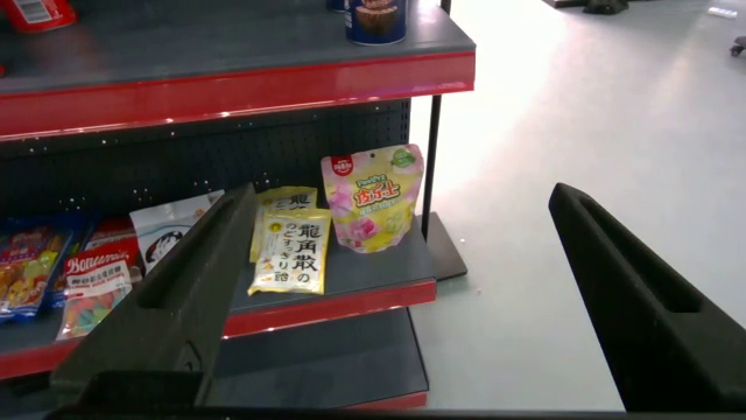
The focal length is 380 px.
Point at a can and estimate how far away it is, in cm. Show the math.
Location: (368, 18)
Edges: (346, 22), (406, 22)
Apparent size = 406 - 346 = 60 px
True size: about 6.1 cm
Distance from the camera = focal length * true size / apparent size = 380 * 6.1 / 60 = 38.6 cm
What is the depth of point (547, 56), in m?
2.51
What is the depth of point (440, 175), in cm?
174.6
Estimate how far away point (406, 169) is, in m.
0.65
